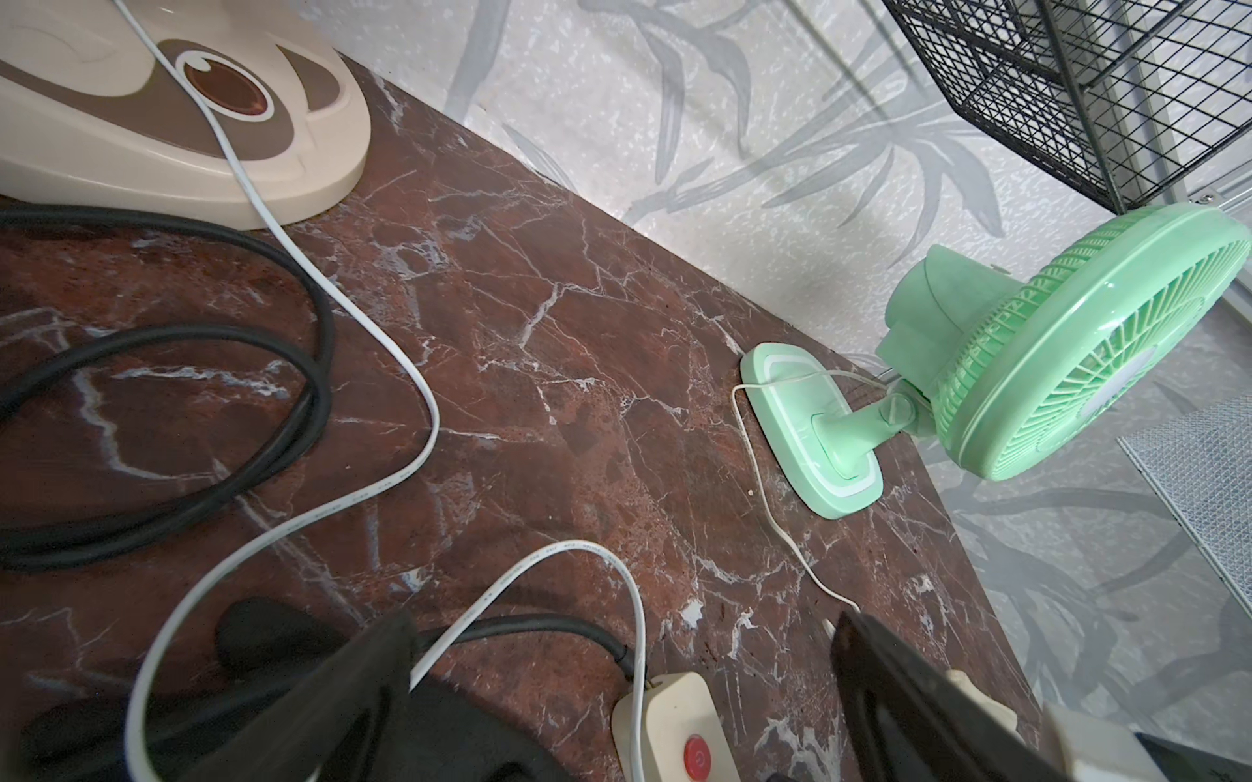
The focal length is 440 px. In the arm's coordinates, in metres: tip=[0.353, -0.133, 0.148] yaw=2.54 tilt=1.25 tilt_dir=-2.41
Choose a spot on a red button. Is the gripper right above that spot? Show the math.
Red button: at (701, 756)
Where the gripper would land: (438, 704)
Offset right in the image ≈ 0.124 m
Offset up in the image ≈ -0.013 m
Image right, in the arm's axes = (cos(yaw), sin(yaw)) = (cos(2.54), sin(2.54)) = (-0.824, 0.566)
Image up, in the arm's axes = (-sin(yaw), cos(yaw)) = (-0.566, -0.824)
Move = offset right · image right + offset up · image up = 0.124 · (-0.824, 0.566) + (-0.013) · (-0.566, -0.824) = (-0.095, 0.081) m
New position = tip + move = (0.353, -0.133) + (-0.095, 0.081) = (0.258, -0.052) m
Distance to move = √((-0.095)² + 0.081²) = 0.125 m
Lined up (within 0.02 m)? 0.125 ≥ 0.02, so no
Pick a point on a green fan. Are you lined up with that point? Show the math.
Green fan: at (1014, 360)
Where the gripper would land: (438, 704)
Offset right in the image ≈ 0.270 m
Offset up in the image ≈ 0.177 m
Image right, in the arm's axes = (cos(yaw), sin(yaw)) = (cos(2.54), sin(2.54)) = (-0.824, 0.566)
Image up, in the arm's axes = (-sin(yaw), cos(yaw)) = (-0.566, -0.824)
Move = offset right · image right + offset up · image up = 0.270 · (-0.824, 0.566) + 0.177 · (-0.566, -0.824) = (-0.323, 0.007) m
New position = tip + move = (0.353, -0.133) + (-0.323, 0.007) = (0.030, -0.126) m
Distance to move = √((-0.323)² + 0.007²) = 0.323 m
Lined up (within 0.02 m)? 0.323 ≥ 0.02, so no
